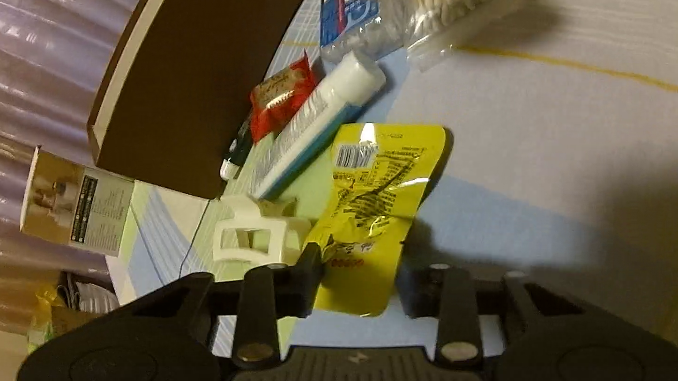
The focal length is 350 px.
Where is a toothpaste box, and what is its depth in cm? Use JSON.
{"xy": [317, 121], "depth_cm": 20.6}
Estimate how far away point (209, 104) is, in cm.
27.3
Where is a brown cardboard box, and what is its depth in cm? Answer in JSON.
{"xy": [214, 47], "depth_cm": 26.3}
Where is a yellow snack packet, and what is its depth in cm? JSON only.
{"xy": [378, 196], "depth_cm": 17.3}
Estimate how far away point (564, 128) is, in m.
0.135
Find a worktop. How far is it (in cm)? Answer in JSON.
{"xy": [552, 150], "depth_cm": 13.7}
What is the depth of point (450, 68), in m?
0.183
